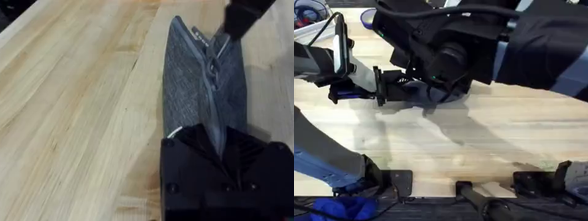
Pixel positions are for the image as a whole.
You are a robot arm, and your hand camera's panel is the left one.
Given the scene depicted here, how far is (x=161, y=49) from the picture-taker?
386 mm

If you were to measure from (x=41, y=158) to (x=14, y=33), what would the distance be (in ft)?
1.086

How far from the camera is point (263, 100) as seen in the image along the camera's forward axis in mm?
292

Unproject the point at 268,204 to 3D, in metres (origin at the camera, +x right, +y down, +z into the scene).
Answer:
(0.049, 0.038, 0.087)

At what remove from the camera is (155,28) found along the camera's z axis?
43.3 cm

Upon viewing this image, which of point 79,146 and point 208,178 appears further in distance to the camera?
point 79,146

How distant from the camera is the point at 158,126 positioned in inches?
11.21

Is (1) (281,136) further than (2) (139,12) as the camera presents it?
No

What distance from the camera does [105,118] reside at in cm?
30.3

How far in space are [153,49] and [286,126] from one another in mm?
237

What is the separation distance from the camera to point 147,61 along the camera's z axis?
1.220 ft

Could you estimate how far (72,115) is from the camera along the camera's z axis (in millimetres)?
314

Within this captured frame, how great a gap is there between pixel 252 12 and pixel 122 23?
1.153 ft

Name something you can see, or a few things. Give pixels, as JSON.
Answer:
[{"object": "bag", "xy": [197, 86]}]

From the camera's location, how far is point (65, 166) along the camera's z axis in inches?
10.41

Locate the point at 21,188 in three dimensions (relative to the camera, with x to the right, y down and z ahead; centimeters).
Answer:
(-14.0, 8.7, 25.4)

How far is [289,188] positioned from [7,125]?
0.337 m

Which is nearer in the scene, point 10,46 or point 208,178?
point 208,178
